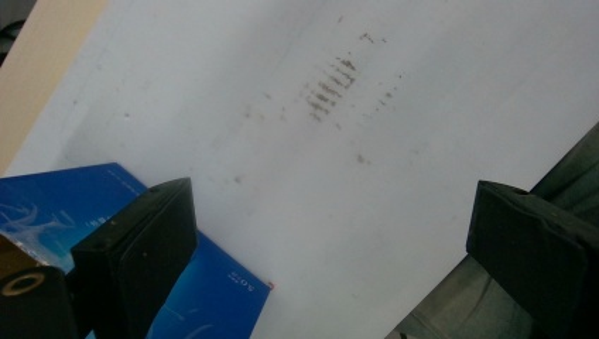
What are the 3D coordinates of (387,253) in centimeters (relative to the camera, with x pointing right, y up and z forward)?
(10.2, -9.7, 35.4)

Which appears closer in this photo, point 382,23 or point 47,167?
point 382,23

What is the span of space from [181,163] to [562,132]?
16.54 inches

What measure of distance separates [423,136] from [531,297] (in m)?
0.281

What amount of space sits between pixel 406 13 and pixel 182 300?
1.160 feet

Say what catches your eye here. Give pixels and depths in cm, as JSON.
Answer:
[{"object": "blue booklet", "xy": [214, 297], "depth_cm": 29.4}]

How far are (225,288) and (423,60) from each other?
316 millimetres

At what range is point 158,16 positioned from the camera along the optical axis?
0.347 m

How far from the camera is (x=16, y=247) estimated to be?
30.4 cm

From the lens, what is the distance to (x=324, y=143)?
345mm

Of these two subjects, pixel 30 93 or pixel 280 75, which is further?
pixel 30 93

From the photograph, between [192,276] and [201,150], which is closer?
[192,276]

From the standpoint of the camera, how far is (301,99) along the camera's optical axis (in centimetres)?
34.2

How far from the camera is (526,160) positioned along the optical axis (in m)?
0.325

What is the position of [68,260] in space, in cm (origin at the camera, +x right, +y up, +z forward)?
(-16.8, -6.6, 22.1)

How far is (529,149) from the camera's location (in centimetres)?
32.3

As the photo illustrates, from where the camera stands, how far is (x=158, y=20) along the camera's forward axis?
0.348m

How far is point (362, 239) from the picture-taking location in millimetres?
354
